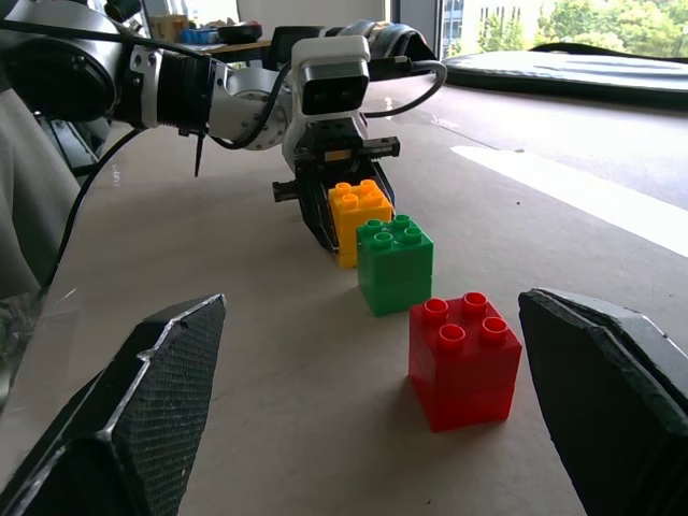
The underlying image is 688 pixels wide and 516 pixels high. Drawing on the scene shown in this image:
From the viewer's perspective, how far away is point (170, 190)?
0.378 m

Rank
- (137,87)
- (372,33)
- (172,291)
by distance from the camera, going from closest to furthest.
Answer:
(172,291) < (137,87) < (372,33)

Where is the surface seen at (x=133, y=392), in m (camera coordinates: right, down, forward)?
(-0.030, 0.020, 0.061)

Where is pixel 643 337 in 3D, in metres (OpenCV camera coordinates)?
(0.050, 0.013, 0.068)

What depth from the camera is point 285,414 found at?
0.169 metres

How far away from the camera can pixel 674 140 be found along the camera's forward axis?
0.400 metres

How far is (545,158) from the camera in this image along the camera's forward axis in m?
0.382

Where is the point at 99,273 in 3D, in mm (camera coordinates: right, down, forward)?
(-153, 10, 271)

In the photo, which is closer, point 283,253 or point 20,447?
point 20,447

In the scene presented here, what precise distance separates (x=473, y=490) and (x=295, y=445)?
64 mm

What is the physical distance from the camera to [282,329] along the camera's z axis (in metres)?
0.214

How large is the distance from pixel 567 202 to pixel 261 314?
0.233m

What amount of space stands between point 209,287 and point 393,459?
0.148 meters

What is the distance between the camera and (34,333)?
0.732 feet

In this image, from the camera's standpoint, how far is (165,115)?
333mm

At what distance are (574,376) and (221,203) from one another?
0.309 meters

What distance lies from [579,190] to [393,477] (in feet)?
0.895

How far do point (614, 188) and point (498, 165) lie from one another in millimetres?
94

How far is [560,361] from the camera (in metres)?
0.081

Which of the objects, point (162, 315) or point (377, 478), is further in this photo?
point (377, 478)

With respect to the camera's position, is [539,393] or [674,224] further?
[674,224]

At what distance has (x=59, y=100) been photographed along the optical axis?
29.1 cm

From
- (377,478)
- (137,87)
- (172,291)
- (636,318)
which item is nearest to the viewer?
(636,318)
